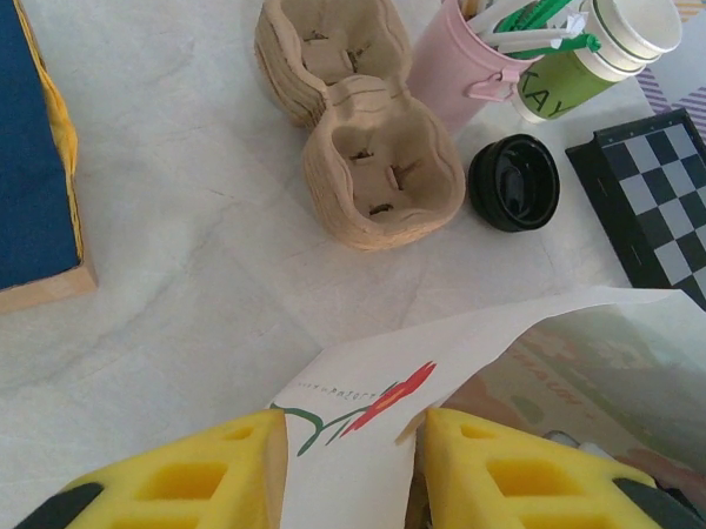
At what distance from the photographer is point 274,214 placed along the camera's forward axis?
0.37 m

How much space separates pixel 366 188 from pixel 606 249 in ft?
1.01

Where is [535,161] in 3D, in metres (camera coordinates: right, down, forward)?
(0.178, -0.100, 0.447)

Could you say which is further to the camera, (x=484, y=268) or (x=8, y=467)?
(x=484, y=268)

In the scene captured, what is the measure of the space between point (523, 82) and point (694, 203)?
244mm

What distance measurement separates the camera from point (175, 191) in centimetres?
35.0

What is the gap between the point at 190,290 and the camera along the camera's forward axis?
1.096 feet

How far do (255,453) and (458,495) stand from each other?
0.03 m

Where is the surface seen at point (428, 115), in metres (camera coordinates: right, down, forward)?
(0.057, -0.113, 0.348)

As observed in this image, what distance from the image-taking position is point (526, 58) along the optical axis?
1.194 feet

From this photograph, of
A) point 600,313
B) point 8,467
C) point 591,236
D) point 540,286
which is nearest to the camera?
point 600,313

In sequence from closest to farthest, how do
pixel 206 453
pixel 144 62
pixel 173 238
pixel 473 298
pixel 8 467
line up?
pixel 206 453
pixel 8 467
pixel 173 238
pixel 144 62
pixel 473 298

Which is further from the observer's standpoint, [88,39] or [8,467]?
[88,39]

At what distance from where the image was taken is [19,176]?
280mm

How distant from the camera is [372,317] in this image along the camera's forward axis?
38.1cm

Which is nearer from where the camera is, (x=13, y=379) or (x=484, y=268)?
(x=13, y=379)

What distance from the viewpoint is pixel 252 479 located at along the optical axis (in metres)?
0.07

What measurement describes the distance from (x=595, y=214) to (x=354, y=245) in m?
0.33

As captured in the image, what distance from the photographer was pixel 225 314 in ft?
1.11

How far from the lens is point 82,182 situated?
327 millimetres

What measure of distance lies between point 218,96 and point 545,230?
34.5 centimetres

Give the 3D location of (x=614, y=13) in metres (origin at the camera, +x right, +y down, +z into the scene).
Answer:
(0.222, -0.213, 0.386)

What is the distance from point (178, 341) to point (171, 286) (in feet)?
0.13
